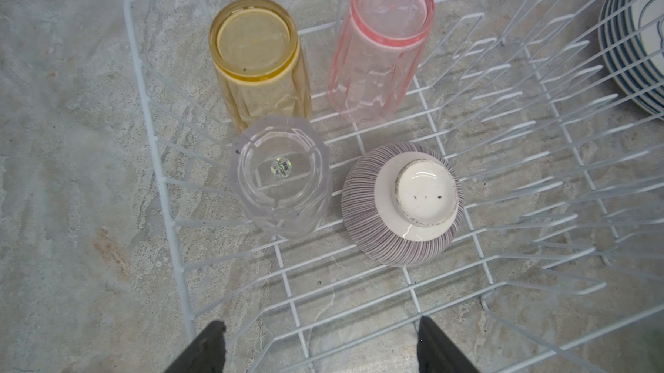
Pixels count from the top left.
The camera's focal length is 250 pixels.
Operator: Would a gripper moving from the upturned yellow tumbler near (258, 59) to the pink tumbler near (381, 44) need to go leftward in the frame?
Robot: no
Operator: Passing an item from the spot of the upturned yellow tumbler near (258, 59) to the spot of the pink tumbler near (381, 44), which image direction does it move: right or left?
Robot: right
